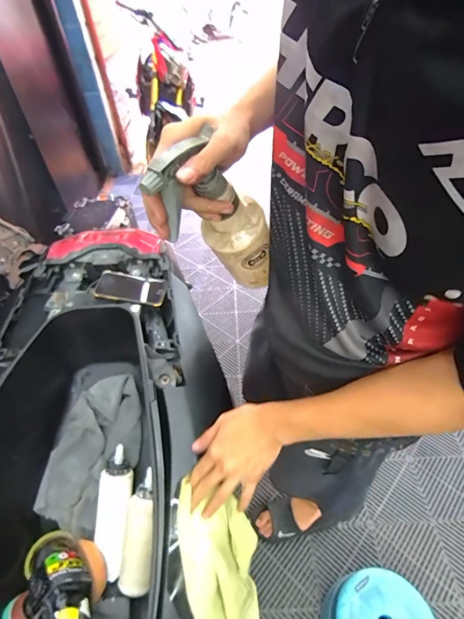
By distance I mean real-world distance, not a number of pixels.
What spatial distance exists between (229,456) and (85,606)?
34.5cm

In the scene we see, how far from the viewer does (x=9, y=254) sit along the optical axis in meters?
1.567

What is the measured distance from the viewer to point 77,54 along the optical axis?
2268 mm

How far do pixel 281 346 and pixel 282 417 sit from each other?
115 mm

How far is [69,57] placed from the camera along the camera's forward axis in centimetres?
225.5

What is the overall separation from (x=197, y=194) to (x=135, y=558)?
613 mm

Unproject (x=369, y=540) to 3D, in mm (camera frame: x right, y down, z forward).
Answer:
(431, 723, 1088)

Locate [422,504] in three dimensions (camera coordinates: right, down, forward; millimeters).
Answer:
(639, 654, 1168)

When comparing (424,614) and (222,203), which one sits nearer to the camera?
(222,203)

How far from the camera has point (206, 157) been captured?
1.074 feet

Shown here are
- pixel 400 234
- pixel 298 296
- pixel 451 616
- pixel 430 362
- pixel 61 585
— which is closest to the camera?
pixel 400 234

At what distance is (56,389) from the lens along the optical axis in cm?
71.0

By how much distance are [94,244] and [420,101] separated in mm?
699

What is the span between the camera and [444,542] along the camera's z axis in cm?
108.6

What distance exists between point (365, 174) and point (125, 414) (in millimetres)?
604

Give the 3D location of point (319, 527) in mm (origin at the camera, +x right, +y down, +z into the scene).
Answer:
(274, 684, 1091)

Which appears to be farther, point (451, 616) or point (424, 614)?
point (451, 616)

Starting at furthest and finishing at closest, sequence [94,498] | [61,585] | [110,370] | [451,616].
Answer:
1. [451,616]
2. [110,370]
3. [94,498]
4. [61,585]

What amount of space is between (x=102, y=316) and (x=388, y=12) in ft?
2.239

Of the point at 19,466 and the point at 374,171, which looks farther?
the point at 19,466

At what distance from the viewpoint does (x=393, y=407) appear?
1.127 feet

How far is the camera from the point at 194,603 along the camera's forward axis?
1.598 ft

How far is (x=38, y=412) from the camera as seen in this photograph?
2.293ft
